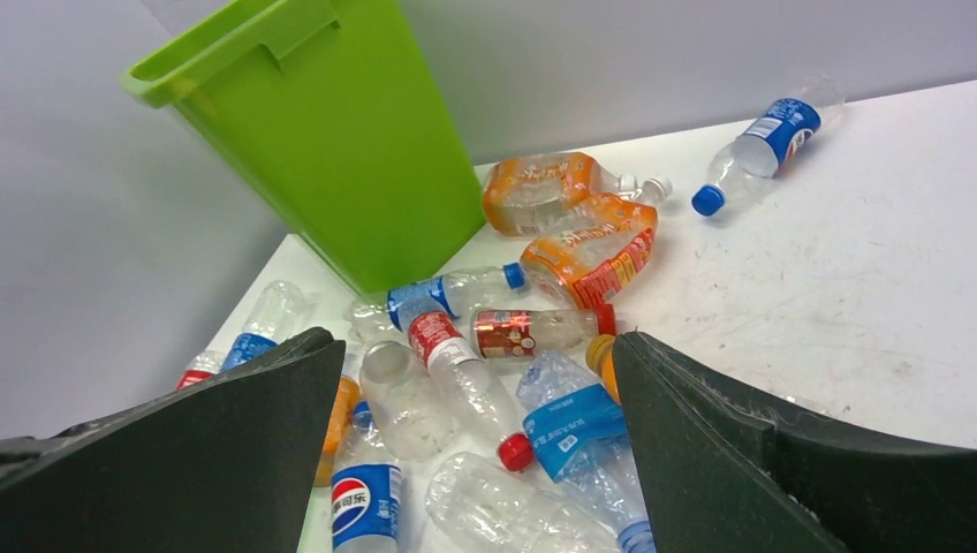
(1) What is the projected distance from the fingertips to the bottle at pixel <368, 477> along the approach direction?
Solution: 7.7 cm
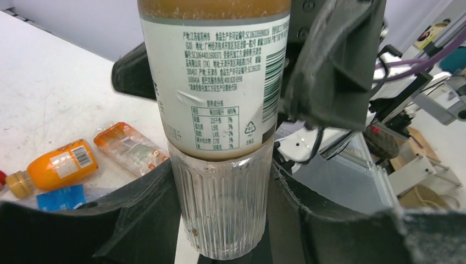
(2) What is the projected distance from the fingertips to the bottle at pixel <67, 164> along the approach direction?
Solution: 11.7 cm
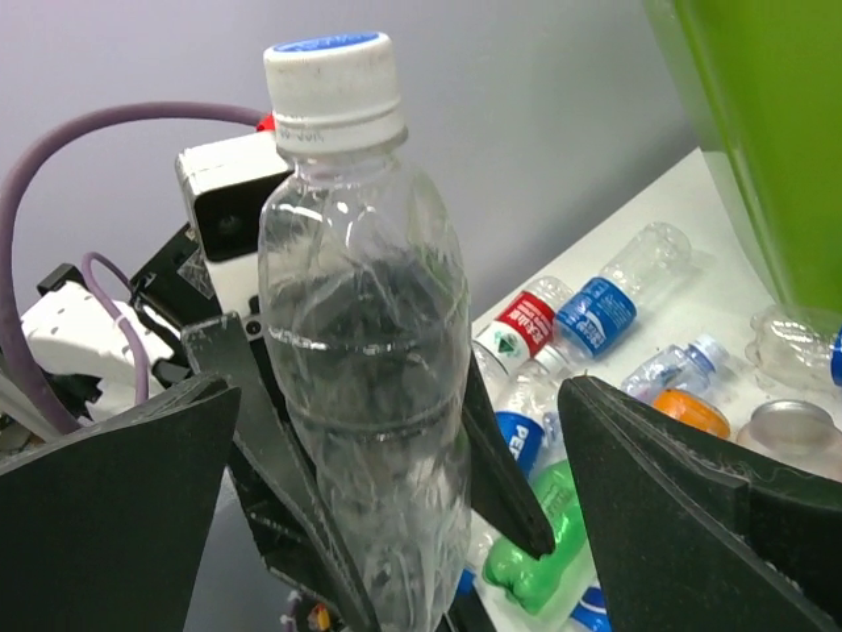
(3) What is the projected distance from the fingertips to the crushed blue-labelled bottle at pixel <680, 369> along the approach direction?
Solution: 20.9 cm
